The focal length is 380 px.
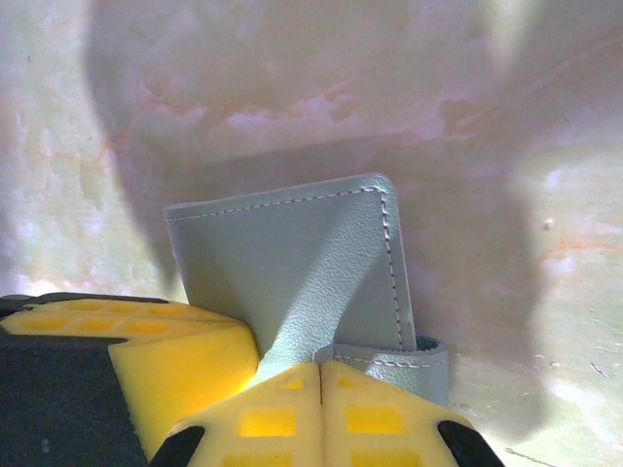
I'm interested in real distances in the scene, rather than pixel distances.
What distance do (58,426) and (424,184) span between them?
0.331 ft

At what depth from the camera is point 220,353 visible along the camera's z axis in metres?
0.102

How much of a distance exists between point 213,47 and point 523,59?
8.4 cm

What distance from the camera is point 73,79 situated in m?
0.144

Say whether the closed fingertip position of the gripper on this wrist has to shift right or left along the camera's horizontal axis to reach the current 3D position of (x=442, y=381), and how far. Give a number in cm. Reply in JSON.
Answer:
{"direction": "right", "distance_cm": 3.2}

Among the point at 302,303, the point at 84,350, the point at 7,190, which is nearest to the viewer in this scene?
the point at 84,350

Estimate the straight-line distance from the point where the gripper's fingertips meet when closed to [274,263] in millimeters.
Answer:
33

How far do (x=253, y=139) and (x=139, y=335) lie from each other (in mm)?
63

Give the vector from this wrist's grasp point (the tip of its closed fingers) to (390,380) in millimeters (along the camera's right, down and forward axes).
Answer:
(18, 1, 2)

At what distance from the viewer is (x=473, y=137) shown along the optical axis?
0.289 feet

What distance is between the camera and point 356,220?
0.297 ft

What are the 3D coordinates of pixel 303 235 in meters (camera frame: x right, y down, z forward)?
(-0.003, 0.000, 0.097)

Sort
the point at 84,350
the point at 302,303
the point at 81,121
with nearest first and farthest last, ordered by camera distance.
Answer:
the point at 84,350 < the point at 302,303 < the point at 81,121

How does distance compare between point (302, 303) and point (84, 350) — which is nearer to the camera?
point (84, 350)

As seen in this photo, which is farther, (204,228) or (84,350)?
(204,228)

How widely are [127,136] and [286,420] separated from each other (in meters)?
0.118

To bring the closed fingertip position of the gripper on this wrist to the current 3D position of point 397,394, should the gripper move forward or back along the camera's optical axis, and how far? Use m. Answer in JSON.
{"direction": "back", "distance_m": 0.020}

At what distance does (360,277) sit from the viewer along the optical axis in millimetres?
94

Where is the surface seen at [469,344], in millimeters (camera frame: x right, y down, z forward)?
(42, 30, 101)

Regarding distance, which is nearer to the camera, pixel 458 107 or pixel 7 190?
pixel 458 107

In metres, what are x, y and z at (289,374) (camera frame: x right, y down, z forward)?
(-0.005, 0.031, 0.084)

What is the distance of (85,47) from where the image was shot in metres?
0.137

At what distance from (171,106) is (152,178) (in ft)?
0.092

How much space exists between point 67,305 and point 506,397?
0.129 m

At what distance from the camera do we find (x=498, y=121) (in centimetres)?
8.5

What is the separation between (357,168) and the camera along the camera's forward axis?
10.3cm

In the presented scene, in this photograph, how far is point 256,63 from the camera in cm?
10.8
